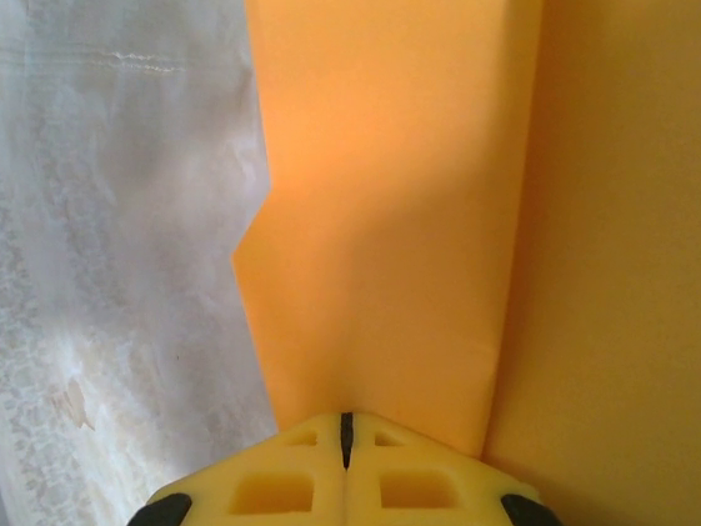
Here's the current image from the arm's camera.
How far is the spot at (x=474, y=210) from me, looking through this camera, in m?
0.069
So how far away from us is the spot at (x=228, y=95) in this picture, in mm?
103
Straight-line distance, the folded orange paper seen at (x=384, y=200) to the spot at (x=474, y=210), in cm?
1.4
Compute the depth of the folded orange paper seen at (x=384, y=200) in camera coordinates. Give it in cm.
7.6
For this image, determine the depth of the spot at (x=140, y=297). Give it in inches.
6.3
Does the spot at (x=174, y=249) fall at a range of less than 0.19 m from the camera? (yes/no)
yes
